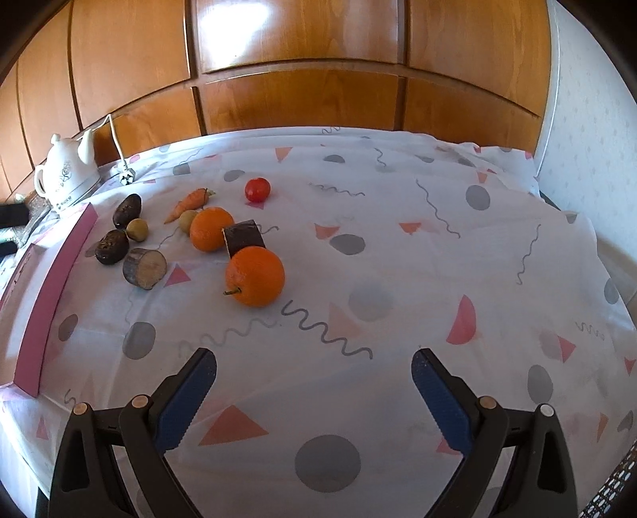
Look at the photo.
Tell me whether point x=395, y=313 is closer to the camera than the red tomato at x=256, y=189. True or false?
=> true
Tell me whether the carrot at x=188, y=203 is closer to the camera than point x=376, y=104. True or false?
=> true
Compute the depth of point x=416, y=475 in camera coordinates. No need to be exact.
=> Close to 8 cm.
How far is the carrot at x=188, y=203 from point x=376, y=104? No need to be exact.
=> It's about 37 cm.
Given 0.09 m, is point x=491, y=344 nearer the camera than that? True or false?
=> false
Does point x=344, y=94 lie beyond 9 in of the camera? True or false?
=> true
